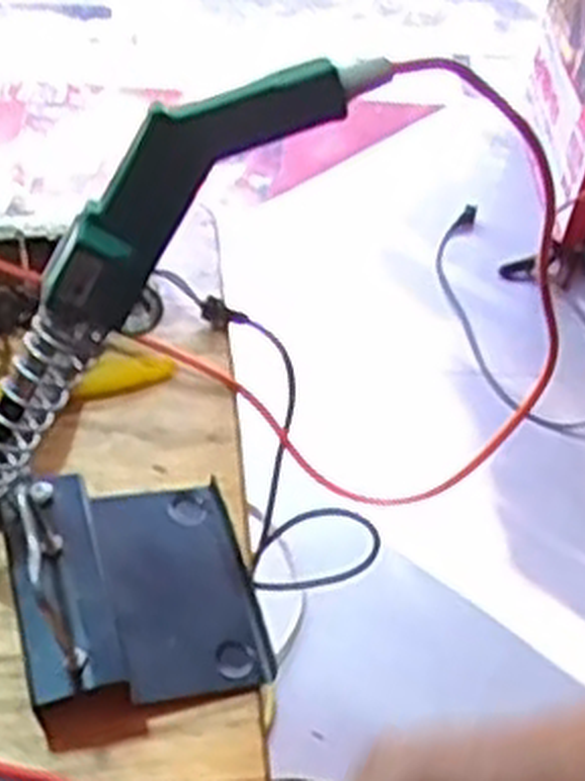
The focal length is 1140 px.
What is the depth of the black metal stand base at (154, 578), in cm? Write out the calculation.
Edge pixels: (11, 590), (254, 592)
Physical size ~ 10.2 cm
Size in the image = sqrt((254 - 11)**2 + (592 - 590)**2) = 243 px
Distance from the camera = focal length * physical size / size in the image = 1140 * 10.2 / 243 = 47.9 cm
